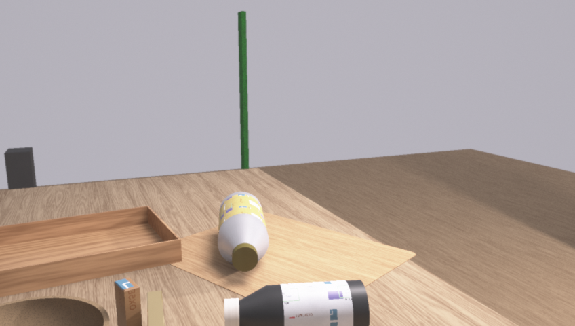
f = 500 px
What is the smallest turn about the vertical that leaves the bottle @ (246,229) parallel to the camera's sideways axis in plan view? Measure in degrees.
about 83 deg
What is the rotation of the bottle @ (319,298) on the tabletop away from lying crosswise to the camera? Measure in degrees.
about 7 deg
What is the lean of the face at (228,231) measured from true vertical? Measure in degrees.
about 38 deg
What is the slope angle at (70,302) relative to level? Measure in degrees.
about 81 deg
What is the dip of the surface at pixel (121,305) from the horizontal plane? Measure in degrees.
about 90 deg
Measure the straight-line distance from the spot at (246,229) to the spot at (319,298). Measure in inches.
about 6.9 inches
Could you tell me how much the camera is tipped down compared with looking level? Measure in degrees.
about 12 deg
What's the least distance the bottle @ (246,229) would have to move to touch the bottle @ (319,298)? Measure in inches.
about 3.4 inches
